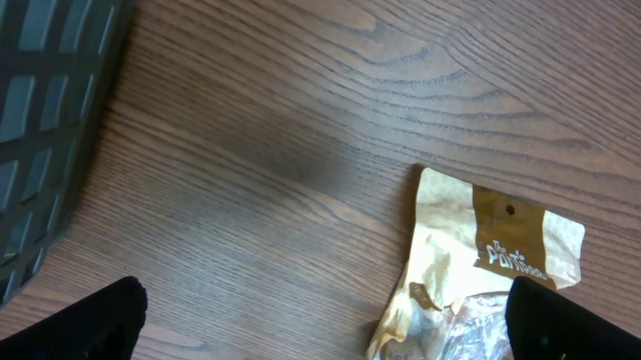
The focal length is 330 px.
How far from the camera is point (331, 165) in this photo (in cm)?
23.8

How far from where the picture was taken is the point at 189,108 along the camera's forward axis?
0.222 metres

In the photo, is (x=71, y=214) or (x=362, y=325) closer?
(x=71, y=214)

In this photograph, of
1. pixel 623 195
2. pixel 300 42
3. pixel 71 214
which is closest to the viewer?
pixel 300 42

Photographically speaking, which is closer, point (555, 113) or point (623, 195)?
point (555, 113)

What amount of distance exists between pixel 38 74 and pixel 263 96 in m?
0.121

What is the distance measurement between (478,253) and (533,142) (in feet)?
0.320

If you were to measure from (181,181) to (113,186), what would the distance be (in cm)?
4.9

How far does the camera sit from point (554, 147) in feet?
0.802

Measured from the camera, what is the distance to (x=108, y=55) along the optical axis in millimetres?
178

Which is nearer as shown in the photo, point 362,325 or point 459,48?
point 459,48

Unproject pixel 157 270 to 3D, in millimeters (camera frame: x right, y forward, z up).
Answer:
(-128, 253, -71)

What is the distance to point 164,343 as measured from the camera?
27.3cm

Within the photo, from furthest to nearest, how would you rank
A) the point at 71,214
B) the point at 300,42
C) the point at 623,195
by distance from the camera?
the point at 623,195 > the point at 71,214 > the point at 300,42

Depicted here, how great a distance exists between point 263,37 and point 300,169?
3.64 inches

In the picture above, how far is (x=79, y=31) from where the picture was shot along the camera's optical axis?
14.1 cm

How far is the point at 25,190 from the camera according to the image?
5.86 inches

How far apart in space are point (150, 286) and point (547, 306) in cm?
26.7

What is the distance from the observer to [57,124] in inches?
6.04

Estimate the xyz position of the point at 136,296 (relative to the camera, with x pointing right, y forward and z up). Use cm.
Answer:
(-4.8, 8.4, -3.0)

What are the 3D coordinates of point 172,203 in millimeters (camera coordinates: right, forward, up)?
(-109, 239, -17)

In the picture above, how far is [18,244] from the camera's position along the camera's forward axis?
163 millimetres

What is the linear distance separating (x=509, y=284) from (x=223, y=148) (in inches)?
8.80
